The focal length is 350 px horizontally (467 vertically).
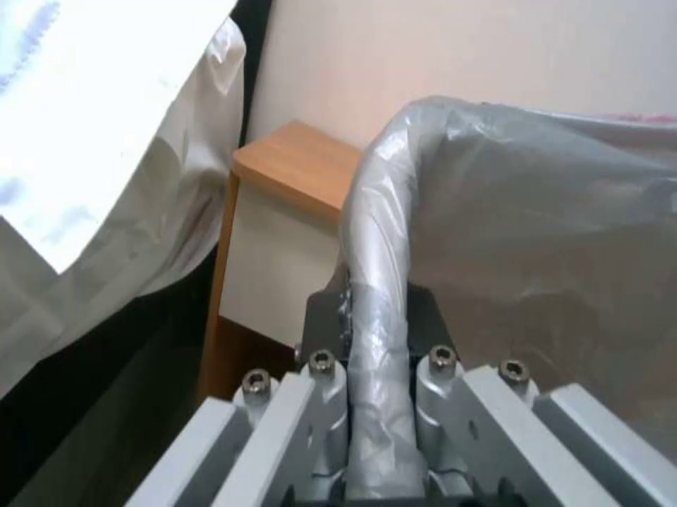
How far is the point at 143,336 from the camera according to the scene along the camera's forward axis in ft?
1.62

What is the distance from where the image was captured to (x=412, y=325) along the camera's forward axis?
4.41 inches

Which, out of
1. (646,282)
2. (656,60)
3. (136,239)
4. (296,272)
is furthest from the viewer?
(656,60)

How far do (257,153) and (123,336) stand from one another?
0.803 ft

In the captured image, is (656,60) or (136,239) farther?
(656,60)

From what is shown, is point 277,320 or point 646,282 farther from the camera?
point 277,320

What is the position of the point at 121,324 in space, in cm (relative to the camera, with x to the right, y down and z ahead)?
(-26.6, 6.0, 42.3)

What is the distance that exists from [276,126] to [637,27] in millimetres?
634

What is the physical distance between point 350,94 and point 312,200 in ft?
1.11

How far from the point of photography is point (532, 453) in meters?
0.07

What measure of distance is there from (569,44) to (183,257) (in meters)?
0.67

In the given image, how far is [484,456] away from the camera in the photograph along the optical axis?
79mm

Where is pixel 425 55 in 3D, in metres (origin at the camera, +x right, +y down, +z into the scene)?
(0.160, -0.278, 0.619)

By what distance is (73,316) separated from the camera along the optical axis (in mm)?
240

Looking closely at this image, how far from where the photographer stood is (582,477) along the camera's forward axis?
0.06 m

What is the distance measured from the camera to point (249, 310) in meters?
0.45

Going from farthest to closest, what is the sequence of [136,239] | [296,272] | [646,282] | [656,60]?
[656,60] > [296,272] > [136,239] > [646,282]

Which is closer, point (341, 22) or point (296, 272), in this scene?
point (296, 272)

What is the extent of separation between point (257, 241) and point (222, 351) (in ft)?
0.57

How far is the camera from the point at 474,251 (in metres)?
0.15

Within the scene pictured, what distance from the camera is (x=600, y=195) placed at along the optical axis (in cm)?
13.2

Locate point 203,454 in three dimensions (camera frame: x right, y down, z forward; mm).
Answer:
(-30, 33, 77)

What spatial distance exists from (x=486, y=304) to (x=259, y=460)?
0.457 feet
